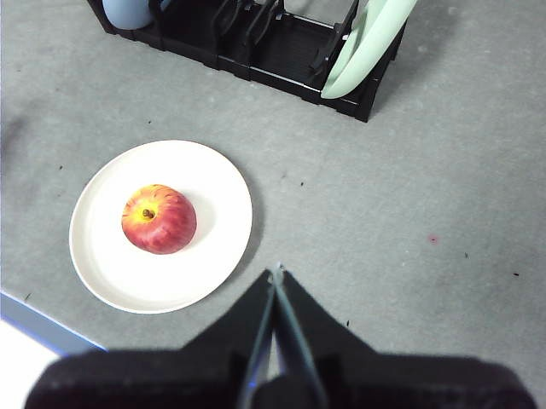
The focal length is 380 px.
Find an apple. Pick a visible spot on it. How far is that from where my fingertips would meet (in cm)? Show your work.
Where the fingertips would meet: at (279, 277), depth ≈ 13.4 cm
Apple: at (158, 219), depth ≈ 38.2 cm
Forward = object depth - fingertip depth = 38.2 - 13.4 = 24.8 cm
Right of the fingertips ≈ -12.1 cm
Down from the fingertips ≈ -1.0 cm
Distance = √(forward² + right² + down²) = √(24.8² + (-12.1)² + (-1.0)²) = 27.6 cm
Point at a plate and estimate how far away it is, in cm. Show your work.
Position in the image: (135, 280)
Opposite edges: (93, 293), (227, 159)
Span in pixels = √((227 - 93)² + (293 - 159)²) = 190 px
Physical span ≈ 20.4 cm
Distance = focal length × physical span / span in pixels = 380 × 20.4 / 190 = 40.8 cm
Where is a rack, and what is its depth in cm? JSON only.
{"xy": [270, 46], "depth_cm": 53.6}
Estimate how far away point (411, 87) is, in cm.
50.5
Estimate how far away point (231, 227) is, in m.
0.431
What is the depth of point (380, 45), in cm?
34.8
